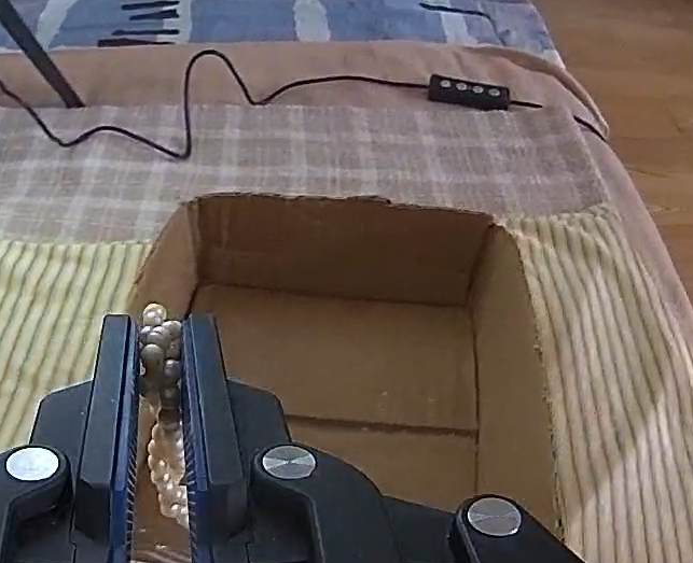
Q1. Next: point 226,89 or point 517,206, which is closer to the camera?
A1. point 517,206

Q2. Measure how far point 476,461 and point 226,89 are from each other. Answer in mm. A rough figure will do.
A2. 349

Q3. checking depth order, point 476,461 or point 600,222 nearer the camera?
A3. point 476,461

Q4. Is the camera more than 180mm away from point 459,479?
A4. yes

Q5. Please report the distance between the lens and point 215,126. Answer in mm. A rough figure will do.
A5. 472

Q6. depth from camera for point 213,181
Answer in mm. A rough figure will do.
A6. 431

